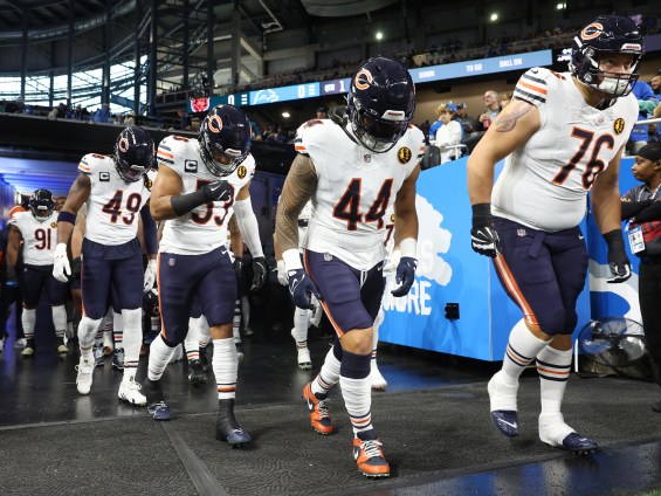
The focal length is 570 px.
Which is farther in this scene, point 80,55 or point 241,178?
point 80,55

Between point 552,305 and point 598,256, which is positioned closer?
point 552,305

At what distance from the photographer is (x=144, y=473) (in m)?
2.69

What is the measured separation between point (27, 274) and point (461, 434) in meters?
6.85

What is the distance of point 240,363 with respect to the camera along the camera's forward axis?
656cm

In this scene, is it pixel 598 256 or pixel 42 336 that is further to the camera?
pixel 42 336

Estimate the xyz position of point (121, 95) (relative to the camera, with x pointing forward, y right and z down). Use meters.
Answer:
(39.09, -14.31, -10.43)

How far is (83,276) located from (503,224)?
3.50 meters

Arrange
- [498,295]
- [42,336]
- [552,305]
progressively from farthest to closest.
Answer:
[42,336] → [498,295] → [552,305]

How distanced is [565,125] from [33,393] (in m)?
4.64

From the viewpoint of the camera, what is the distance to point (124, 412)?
417cm

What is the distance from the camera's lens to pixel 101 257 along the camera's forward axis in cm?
480

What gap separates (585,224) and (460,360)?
199 centimetres

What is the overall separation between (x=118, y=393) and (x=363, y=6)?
94.4 feet

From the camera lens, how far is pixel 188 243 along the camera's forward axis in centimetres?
368

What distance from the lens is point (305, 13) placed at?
1264 inches

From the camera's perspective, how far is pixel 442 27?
95.0 ft

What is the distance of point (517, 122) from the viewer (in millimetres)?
2753

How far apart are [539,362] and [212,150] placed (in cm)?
225

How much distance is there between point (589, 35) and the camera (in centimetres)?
272

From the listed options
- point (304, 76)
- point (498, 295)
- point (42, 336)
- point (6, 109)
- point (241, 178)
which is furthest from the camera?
point (304, 76)

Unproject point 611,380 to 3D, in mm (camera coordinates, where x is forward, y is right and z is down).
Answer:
(4990, 2434, 1151)

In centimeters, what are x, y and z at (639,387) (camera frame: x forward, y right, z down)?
(467, 251, 113)
